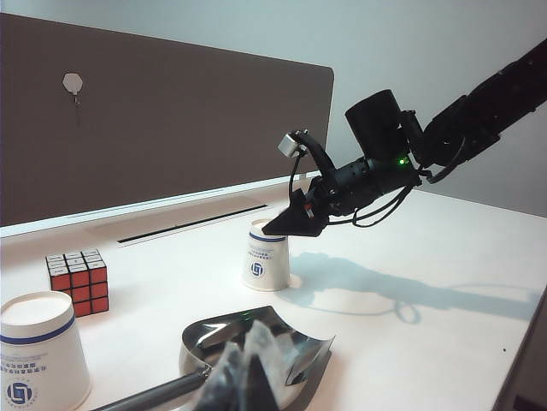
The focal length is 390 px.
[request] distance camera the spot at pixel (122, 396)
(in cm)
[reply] 34.5 cm
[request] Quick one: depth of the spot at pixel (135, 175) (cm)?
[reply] 77.6 cm
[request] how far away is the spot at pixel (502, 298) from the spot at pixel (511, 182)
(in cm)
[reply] 60.9 cm
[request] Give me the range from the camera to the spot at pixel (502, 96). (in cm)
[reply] 39.2 cm
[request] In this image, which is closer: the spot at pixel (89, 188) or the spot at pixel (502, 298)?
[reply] the spot at pixel (502, 298)
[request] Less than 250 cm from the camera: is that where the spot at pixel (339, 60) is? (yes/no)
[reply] yes
